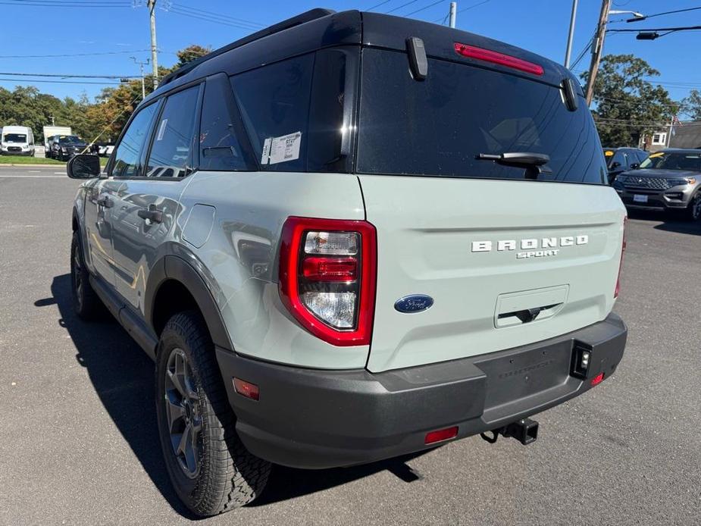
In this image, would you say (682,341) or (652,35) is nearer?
(682,341)

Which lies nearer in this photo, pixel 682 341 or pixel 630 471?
pixel 630 471

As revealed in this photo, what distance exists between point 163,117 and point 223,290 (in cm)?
172

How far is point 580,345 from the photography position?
2.33 meters

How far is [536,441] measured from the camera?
2996 millimetres

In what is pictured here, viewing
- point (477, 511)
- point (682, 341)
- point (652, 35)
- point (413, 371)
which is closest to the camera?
point (413, 371)

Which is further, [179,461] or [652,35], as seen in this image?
[652,35]

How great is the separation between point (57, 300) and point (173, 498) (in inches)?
148

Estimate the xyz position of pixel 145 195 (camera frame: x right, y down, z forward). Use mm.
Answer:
(-1147, -379, 2941)

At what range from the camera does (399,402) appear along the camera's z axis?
1.74 meters

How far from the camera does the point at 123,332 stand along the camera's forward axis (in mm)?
4559

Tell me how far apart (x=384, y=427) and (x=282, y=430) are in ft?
1.18

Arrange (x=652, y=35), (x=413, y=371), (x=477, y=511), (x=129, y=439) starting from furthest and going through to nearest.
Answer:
(x=652, y=35), (x=129, y=439), (x=477, y=511), (x=413, y=371)

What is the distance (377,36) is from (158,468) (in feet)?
7.52

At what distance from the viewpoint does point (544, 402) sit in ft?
7.26

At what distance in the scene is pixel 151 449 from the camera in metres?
2.85

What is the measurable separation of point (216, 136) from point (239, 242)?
0.74 meters

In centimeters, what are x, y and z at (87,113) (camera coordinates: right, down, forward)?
(-3458, -1968, 6925)

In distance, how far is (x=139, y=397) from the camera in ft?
11.1

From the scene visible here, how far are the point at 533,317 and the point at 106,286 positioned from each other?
300 cm

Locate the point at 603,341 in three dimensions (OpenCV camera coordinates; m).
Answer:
(1.14, 0.35, 2.38)

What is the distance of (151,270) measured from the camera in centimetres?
265

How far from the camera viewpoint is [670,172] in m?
12.7
